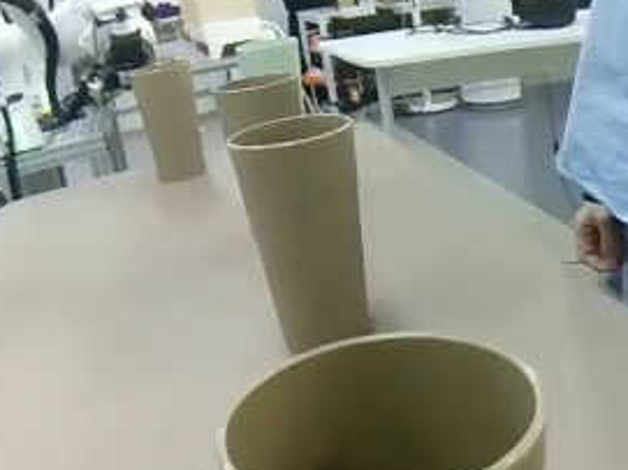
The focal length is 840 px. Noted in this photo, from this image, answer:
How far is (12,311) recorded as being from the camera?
2.780 feet

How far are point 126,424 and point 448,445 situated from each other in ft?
1.159

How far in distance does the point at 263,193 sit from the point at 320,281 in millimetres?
74

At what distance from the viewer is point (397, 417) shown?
0.843 ft

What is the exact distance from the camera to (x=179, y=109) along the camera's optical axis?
1.149 meters

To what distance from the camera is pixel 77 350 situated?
2.288ft

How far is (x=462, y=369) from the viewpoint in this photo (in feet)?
0.793

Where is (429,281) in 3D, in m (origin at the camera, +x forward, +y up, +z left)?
(0.629, -0.034, -0.086)

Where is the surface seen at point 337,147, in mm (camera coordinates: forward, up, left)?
(566, 60, -15)

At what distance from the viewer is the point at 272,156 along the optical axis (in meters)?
0.567

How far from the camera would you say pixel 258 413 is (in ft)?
0.773

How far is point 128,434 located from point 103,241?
1.534 feet

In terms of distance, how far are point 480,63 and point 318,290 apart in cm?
150.8

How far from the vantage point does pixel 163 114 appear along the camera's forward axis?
1.148 meters

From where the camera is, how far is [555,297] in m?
0.548

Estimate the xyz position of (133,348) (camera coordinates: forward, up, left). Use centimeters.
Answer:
(67.0, -8.8, 14.7)

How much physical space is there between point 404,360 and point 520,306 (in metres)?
0.321
